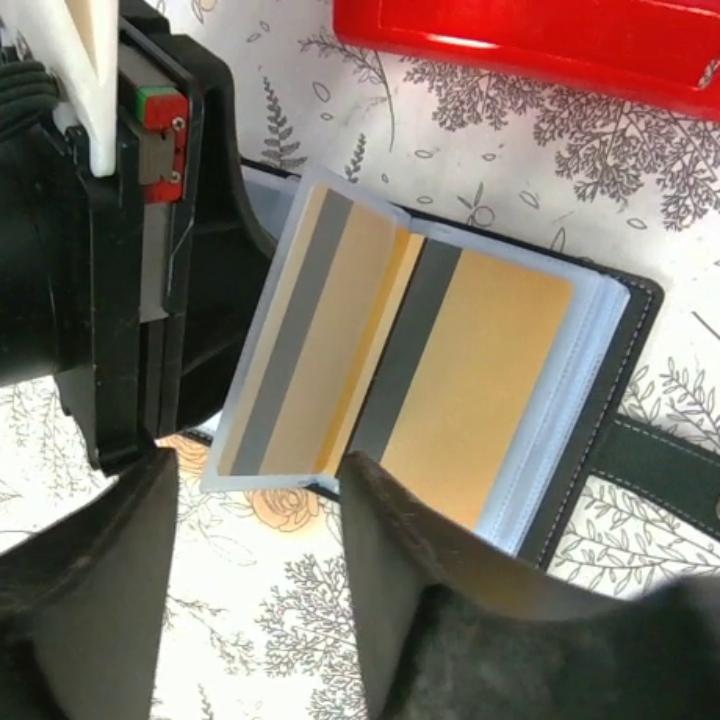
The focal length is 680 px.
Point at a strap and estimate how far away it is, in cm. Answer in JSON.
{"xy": [681, 476], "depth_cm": 20.3}
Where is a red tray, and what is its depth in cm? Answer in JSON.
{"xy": [691, 55], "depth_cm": 16.9}
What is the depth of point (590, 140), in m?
0.21
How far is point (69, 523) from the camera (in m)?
0.10
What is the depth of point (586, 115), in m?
0.21
